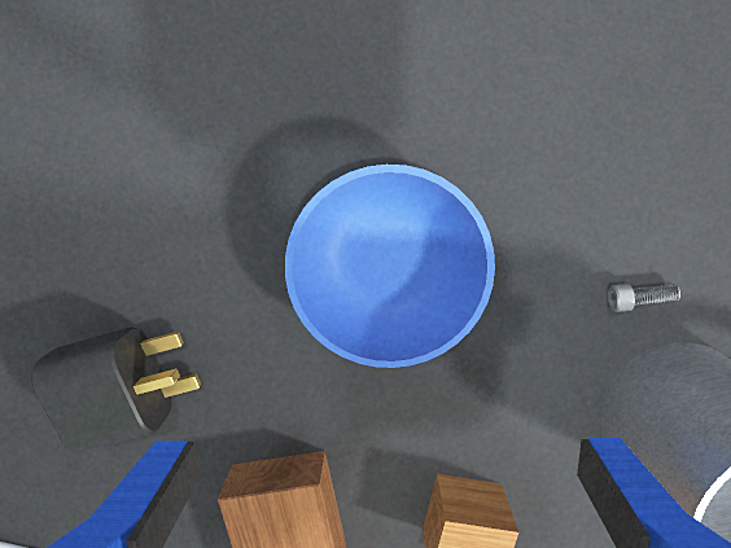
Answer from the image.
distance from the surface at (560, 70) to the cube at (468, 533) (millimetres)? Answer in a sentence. It comes to 206 millimeters.
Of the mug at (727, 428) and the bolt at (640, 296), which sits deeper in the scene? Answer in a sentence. The bolt is further.
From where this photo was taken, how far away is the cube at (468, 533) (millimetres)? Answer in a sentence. It's 236 millimeters away.
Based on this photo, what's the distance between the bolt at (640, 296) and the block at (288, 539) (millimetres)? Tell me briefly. ~198 millimeters
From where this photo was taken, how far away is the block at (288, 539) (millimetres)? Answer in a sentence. It's 247 millimeters away.
